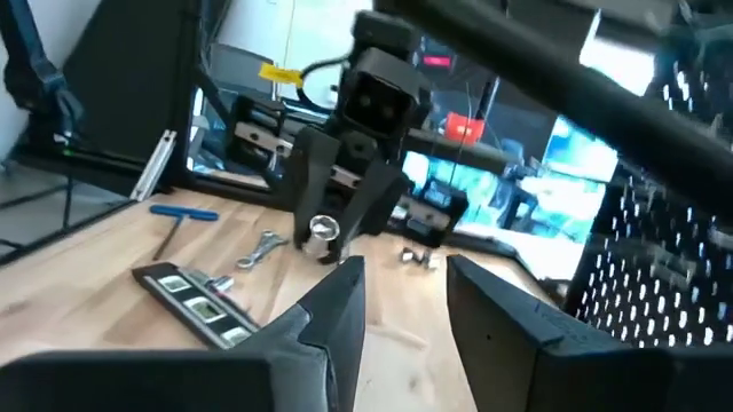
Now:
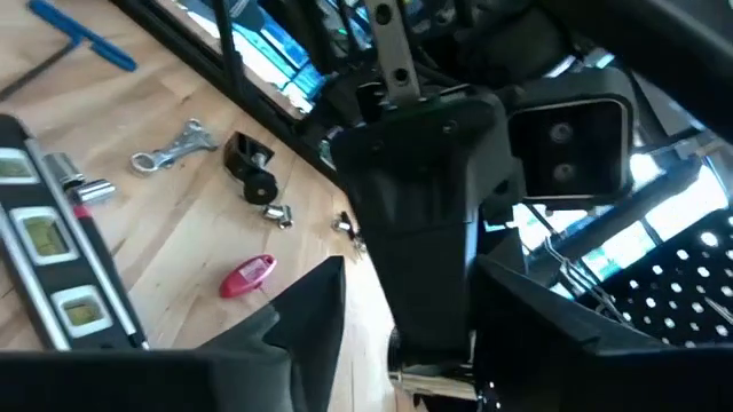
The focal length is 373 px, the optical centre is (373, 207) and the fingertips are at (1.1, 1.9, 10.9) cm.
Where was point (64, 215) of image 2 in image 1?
[211, 298]
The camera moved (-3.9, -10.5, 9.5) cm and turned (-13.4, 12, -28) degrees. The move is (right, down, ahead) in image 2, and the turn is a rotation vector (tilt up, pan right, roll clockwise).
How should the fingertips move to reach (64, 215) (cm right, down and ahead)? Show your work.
In image 1: (211, 298)
Lens distortion: small
Corrected for the turn = (211, 298) rotated by (13.4, -12, 28) degrees = (105, 101)
Shift in y = 101 − 215 = -114 px
Pixels from centre = 101 − 207 = -106 px
Depth = (focal length × move down − pixels from centre × move ahead) ÷ shift = (373 × (-10.5) − (-106) × 9.5) ÷ (-114) = (-3916.5 − (-1007)) ÷ (-114) = -2909.5 ÷ (-114) = 25.5 cm
Right of the camera ≈ -21.4 cm
Down from the camera ≈ 0.5 cm
Offset = (right, down, depth) − fingertips = (-21.4, 0.5, 25.5) − (1.1, 1.9, 10.9) = (-22.5, -1.4, 14.6) cm
Between the fingers? no
